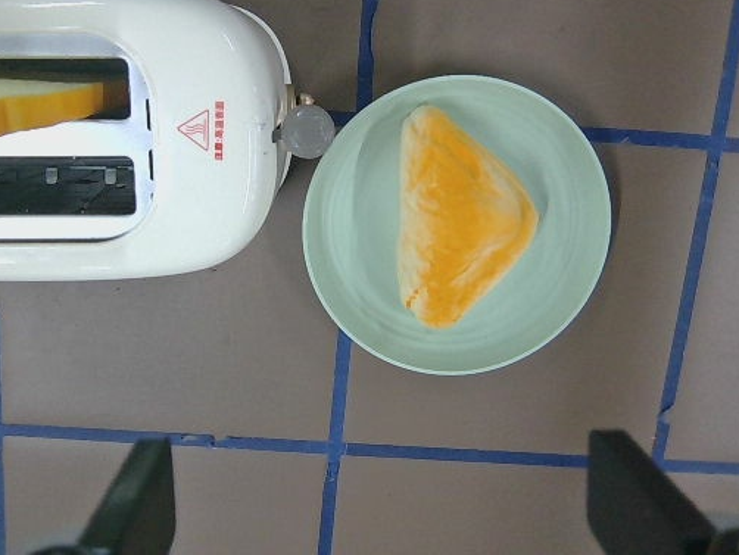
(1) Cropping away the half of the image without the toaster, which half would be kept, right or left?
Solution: left
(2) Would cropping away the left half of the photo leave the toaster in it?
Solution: no
